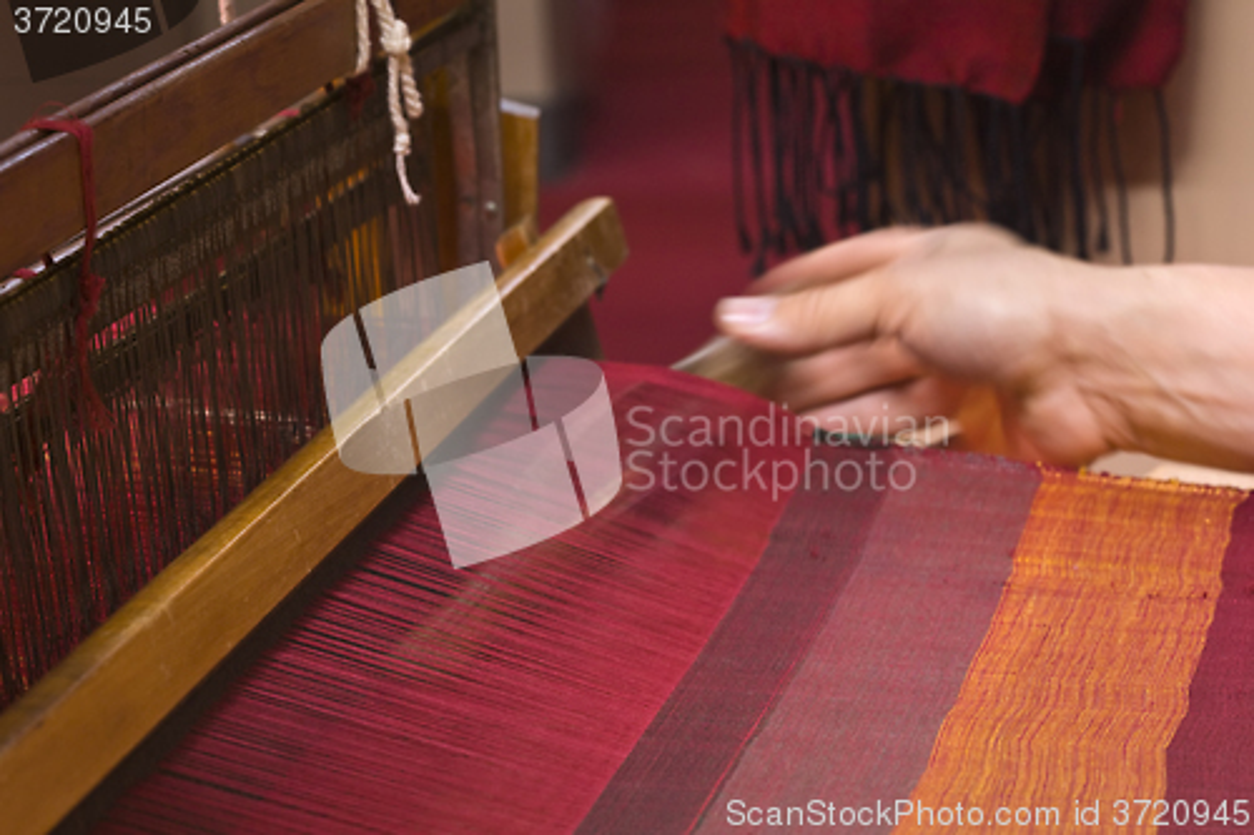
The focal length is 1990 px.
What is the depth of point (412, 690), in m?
1.117
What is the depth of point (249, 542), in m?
1.106
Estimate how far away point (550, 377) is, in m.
1.372
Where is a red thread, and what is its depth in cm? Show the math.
Position in the image: (84, 274)
Endpoints: (71, 119), (96, 427)
Apparent span = sqrt((96 - 71)**2 + (427 - 119)**2) = 309 px
Actual span ~ 16.0 cm
Depth = focal length * actual span / apparent span = 1990 * 16.0 / 309 = 103.0 cm
